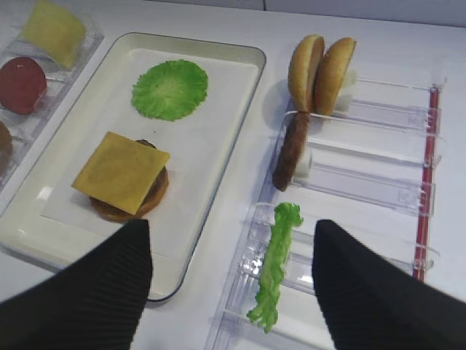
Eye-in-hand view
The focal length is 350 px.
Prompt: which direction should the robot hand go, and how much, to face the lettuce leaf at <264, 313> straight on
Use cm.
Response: right 2.7, down 16.3

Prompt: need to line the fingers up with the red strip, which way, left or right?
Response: right

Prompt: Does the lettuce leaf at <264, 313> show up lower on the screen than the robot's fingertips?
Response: yes

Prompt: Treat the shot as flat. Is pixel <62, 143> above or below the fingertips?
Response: above

